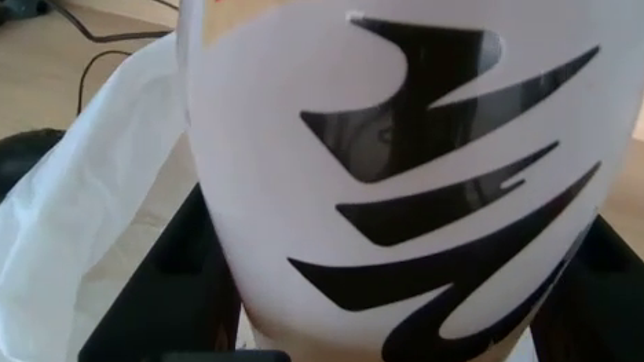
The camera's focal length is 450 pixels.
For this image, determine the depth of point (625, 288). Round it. Roughly 8 centimeters.
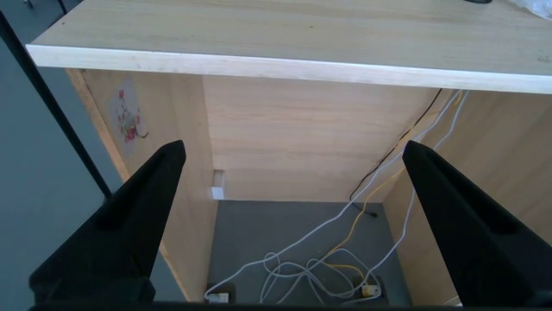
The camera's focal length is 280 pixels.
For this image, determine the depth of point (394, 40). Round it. Roughly 26 centimeters.
